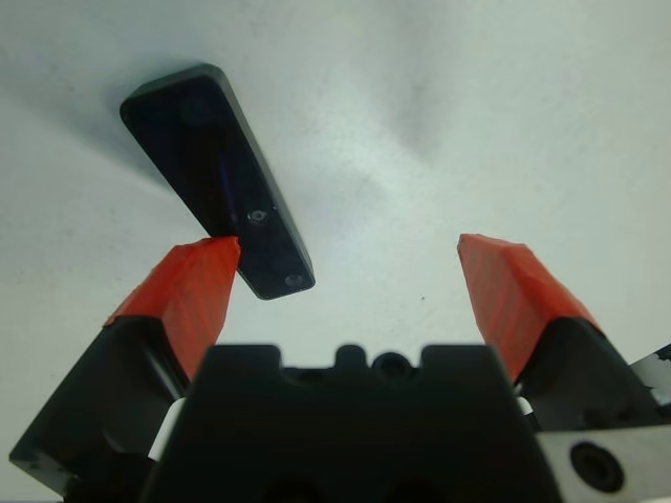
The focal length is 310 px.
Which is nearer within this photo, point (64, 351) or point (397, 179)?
point (397, 179)

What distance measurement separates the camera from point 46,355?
17.6cm

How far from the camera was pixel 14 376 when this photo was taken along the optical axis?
0.19m

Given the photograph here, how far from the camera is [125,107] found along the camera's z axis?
0.259 feet

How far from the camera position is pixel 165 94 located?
3.11 inches

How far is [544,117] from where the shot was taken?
0.382 feet

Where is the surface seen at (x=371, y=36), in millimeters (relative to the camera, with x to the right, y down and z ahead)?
(7, -68, 90)

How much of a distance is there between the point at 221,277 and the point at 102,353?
43mm

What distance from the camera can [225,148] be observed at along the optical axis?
90mm

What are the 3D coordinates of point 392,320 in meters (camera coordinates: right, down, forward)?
(0.030, 0.031, 0.199)

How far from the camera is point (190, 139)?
0.285ft

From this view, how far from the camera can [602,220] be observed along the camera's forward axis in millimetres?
161

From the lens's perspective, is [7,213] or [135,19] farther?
[7,213]

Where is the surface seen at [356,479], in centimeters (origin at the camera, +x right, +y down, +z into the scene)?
(0.1, 2.8, 4.2)

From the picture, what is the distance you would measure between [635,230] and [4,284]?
31.6 centimetres

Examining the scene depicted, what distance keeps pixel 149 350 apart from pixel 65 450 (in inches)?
0.96

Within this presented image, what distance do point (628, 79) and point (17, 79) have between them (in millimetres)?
197

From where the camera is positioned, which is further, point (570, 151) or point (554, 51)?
point (570, 151)

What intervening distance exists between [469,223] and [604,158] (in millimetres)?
62

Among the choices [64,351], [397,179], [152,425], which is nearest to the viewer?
[152,425]

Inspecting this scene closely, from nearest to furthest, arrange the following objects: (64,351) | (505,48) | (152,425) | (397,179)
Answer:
(152,425), (505,48), (397,179), (64,351)

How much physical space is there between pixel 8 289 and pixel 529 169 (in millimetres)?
235

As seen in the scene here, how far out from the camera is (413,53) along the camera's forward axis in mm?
95
